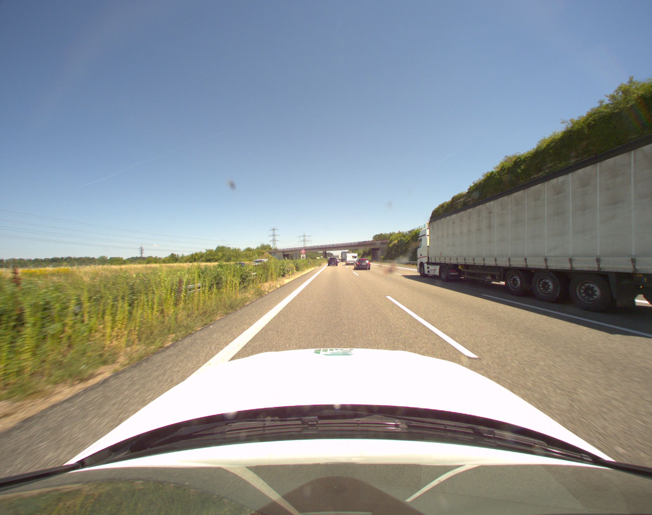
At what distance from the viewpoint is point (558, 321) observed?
5.48m

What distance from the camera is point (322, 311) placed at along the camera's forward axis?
6858 mm

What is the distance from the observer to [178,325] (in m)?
5.34

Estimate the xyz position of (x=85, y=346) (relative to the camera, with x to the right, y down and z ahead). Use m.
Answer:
(-3.81, 1.39, 3.79)

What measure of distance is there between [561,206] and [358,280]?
35.1 feet

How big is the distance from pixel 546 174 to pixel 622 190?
2.15 meters

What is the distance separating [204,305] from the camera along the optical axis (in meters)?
6.80

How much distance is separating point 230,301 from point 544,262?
391 inches

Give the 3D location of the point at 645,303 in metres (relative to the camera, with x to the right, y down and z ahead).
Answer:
(6.87, 1.01, 5.32)

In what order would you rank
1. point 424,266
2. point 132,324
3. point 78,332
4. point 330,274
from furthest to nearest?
1. point 330,274
2. point 424,266
3. point 132,324
4. point 78,332

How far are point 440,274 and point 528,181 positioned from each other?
8007 mm

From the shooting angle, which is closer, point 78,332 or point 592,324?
point 78,332

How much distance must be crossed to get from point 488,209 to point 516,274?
3.07 metres

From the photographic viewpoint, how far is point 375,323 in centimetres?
575

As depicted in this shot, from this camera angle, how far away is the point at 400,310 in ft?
23.0

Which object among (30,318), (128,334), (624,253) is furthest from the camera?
(624,253)

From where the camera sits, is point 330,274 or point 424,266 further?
point 330,274

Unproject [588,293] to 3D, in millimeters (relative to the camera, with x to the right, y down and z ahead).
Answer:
(6887, 987, 6522)

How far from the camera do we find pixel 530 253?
8349 millimetres

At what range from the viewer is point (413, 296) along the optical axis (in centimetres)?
923

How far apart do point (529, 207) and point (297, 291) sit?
30.8 feet

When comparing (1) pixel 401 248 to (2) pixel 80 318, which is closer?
(2) pixel 80 318

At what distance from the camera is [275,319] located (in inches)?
240
